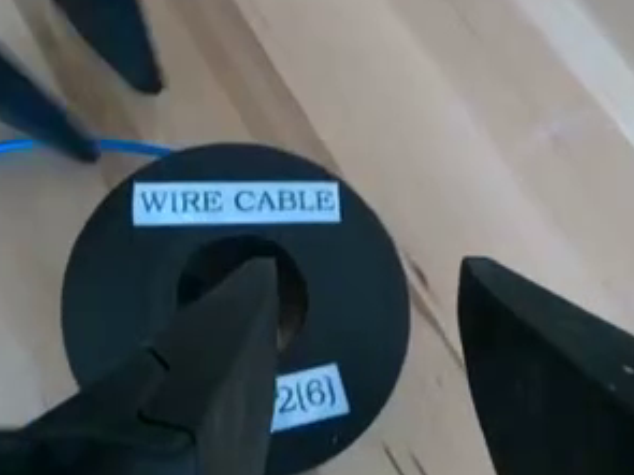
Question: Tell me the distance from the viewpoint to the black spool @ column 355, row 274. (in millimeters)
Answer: 128 millimeters

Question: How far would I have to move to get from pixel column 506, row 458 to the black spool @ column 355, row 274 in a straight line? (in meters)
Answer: 0.047 meters

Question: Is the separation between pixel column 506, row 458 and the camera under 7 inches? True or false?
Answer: true

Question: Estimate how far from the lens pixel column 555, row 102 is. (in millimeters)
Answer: 199 millimeters

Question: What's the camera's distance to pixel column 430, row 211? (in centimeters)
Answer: 17.8 centimeters

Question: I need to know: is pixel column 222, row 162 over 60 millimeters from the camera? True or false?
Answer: true

